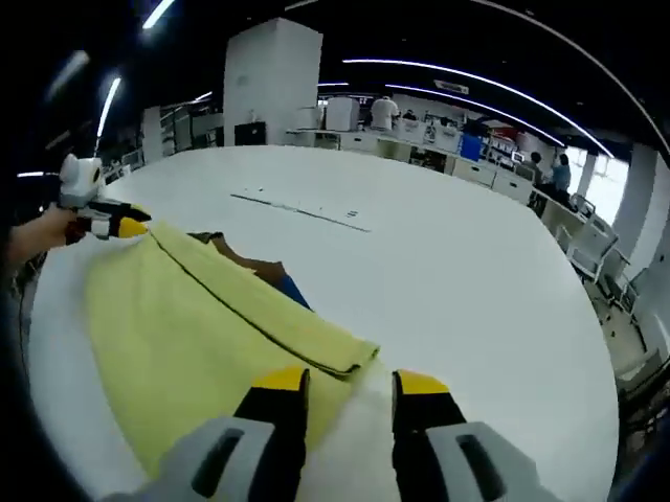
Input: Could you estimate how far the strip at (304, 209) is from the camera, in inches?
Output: 13.2
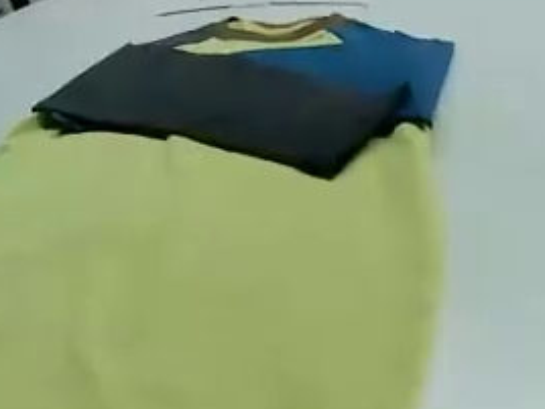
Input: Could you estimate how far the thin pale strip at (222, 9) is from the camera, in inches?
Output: 19.9
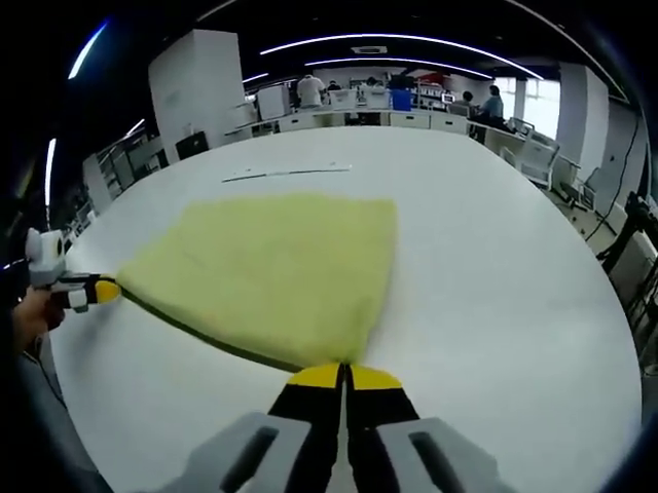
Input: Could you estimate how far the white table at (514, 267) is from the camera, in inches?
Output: 6.3
